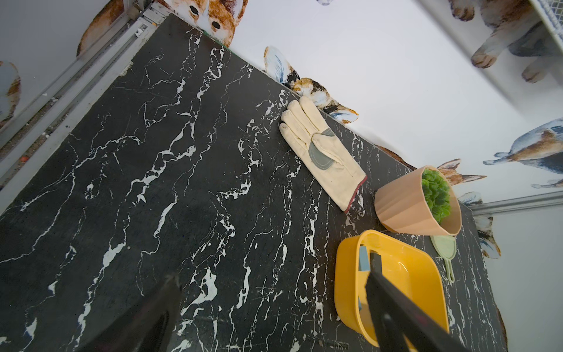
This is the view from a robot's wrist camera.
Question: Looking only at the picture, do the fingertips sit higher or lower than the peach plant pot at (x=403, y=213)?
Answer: In the picture, the fingertips appear lower than the peach plant pot at (x=403, y=213).

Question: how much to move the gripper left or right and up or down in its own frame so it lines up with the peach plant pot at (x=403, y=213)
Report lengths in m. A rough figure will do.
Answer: The alignment correction needed for the peach plant pot at (x=403, y=213) in the gripper frame is 0.27 m right and 0.17 m down.

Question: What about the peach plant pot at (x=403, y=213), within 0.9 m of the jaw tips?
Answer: yes

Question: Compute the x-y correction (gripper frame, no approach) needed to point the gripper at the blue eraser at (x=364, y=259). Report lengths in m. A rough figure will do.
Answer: To line the gripper up with the blue eraser at (x=364, y=259) in its own frame, it should move 0.18 m right and 0.24 m down.

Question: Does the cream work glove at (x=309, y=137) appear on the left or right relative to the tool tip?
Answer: Confirmed: right.

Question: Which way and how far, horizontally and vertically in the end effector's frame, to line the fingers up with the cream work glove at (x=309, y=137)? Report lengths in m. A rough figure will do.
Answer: It's 0.08 m right and 0.05 m down in the gripper's frame.

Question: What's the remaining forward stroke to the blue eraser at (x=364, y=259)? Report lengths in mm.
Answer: Roughly 219 mm.

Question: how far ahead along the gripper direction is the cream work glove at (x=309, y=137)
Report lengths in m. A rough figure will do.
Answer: It's 0.37 m.

